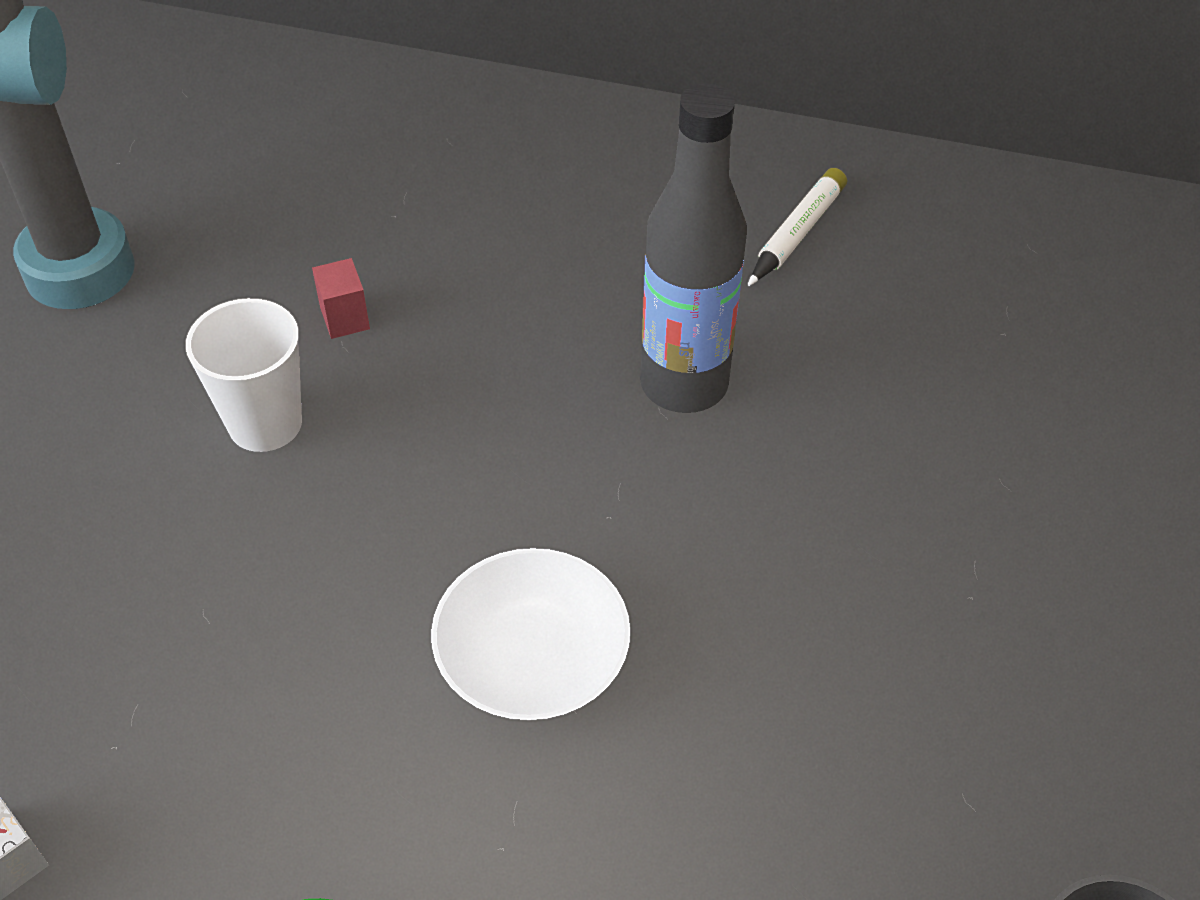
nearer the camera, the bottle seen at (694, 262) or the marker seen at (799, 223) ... the bottle
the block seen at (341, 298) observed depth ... 96.3cm
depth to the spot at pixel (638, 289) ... 102.0cm
